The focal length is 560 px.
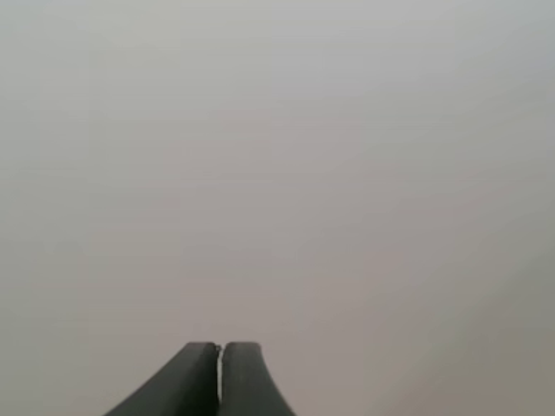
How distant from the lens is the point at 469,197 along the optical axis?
1.627 feet

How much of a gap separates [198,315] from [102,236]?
0.368 ft

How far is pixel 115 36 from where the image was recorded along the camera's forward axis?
0.481 meters

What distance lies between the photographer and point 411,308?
1.661 feet

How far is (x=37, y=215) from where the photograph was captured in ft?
1.641

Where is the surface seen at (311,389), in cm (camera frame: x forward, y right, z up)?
(51.5, 3.1, -17.0)

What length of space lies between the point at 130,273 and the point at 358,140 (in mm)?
237

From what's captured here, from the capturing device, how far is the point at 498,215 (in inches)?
19.56

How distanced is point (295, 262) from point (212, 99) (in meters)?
0.162

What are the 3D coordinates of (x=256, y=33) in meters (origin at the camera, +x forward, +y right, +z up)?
(0.482, -0.018, 0.149)

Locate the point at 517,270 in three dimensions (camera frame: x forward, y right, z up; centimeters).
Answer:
(50.1, 21.8, -5.7)

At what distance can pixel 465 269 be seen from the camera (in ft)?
1.647

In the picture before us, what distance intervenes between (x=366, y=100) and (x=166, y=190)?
0.193 m

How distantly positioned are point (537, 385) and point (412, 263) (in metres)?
0.167

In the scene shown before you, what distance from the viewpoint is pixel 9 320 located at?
0.513 meters

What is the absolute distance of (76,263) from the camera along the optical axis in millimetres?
506

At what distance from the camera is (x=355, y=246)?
1.645 ft

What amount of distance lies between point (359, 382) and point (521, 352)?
15.2 centimetres
